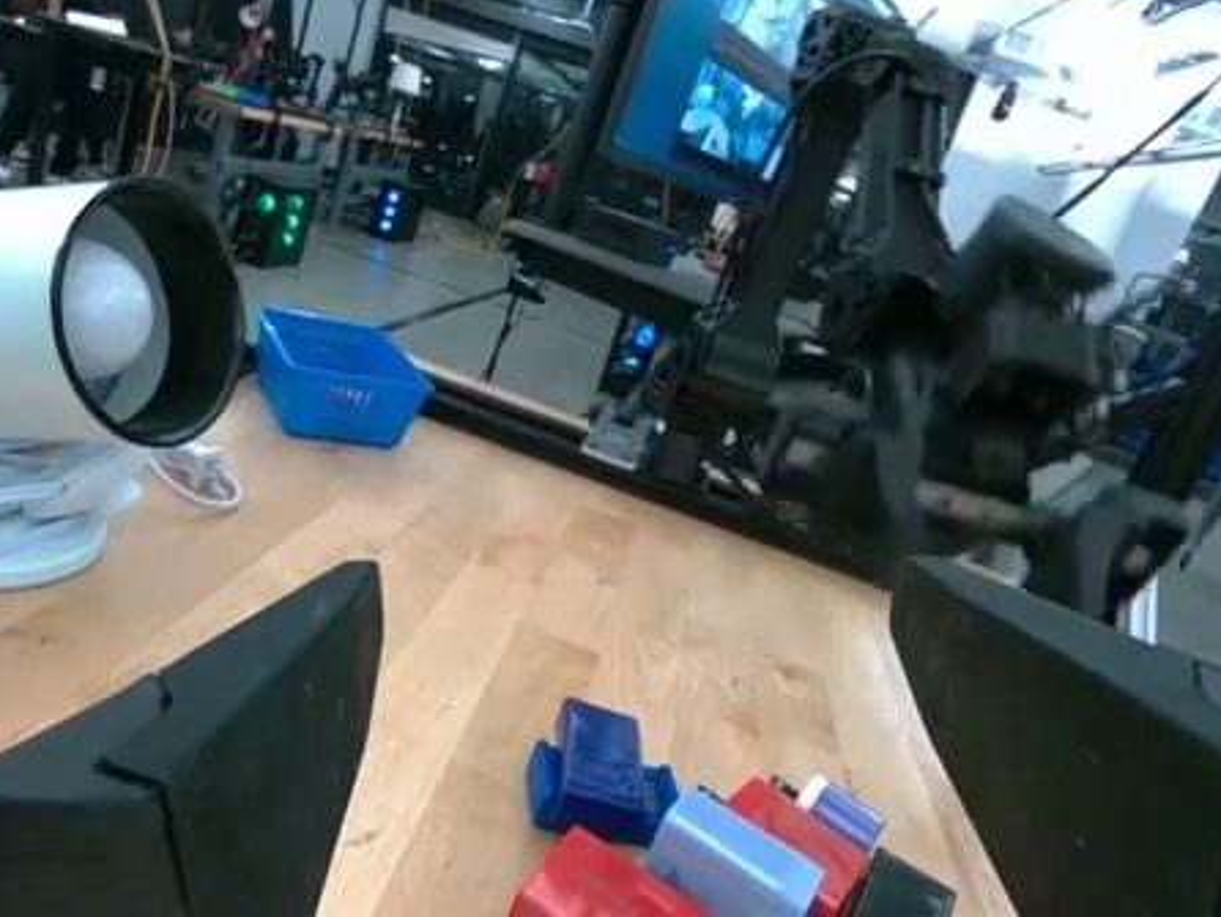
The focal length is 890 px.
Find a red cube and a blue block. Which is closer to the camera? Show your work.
Red cube: at (589, 880), depth ≈ 29.4 cm
Blue block: at (595, 792), depth ≈ 33.5 cm
Comparison: 29.4 < 33.5
Closer: red cube
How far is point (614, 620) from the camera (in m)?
0.532
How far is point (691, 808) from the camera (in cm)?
31.7
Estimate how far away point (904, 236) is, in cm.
52.0
